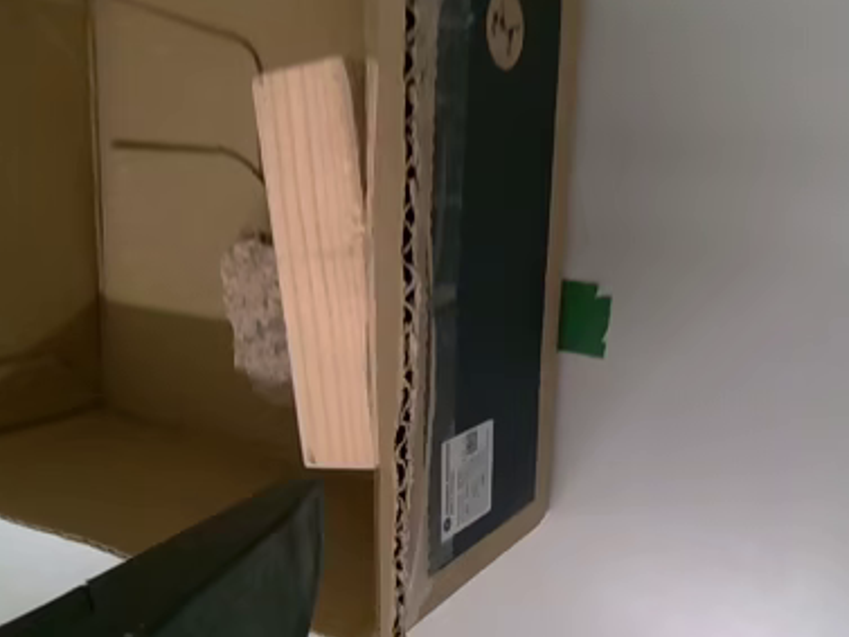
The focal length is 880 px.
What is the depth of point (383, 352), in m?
0.15
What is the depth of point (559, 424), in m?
0.32
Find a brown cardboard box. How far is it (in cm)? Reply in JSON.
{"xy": [5, 329], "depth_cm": 36.8}
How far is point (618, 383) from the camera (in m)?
0.30
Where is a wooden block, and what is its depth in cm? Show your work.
Pixel: (307, 104)
Opposite edges: (307, 65), (327, 467)
Apparent size = sqrt((327 - 307)^2 + (467 - 65)^2) = 402 px
Actual size ≈ 12.4 cm
Distance from the camera = focal length * actual size / apparent size = 880 * 12.4 / 402 = 27.1 cm
